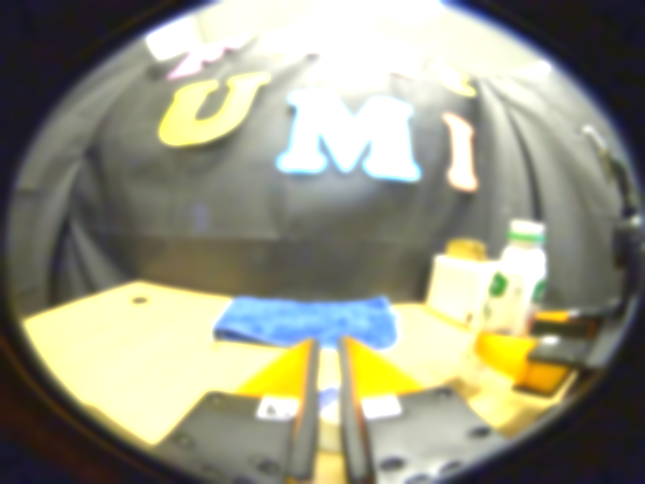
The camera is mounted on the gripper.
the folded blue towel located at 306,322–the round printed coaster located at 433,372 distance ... 258 millimetres
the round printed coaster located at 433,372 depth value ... 237 millimetres
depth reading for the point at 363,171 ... 544 millimetres
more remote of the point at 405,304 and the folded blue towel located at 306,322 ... The point at 405,304
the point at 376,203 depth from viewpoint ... 549 millimetres
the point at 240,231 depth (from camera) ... 525 millimetres
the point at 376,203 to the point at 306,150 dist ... 253 millimetres
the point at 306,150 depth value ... 533 millimetres
